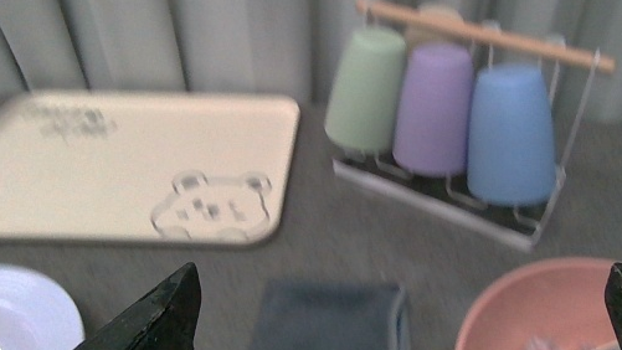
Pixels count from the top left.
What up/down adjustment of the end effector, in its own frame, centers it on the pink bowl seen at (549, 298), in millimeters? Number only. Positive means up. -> -178
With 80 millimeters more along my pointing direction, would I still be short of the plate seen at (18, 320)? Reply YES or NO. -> YES
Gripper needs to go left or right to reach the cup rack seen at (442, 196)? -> right
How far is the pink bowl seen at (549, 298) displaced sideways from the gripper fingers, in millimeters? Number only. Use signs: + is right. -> +125
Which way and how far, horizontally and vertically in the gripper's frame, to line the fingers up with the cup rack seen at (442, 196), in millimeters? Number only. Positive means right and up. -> (+84, -220)
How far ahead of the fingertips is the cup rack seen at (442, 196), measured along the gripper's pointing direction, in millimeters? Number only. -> 358
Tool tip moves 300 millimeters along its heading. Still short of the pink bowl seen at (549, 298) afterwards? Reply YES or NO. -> NO
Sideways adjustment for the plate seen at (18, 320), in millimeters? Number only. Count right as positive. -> -266
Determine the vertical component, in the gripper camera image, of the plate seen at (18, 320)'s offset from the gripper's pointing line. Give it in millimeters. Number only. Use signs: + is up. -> -222
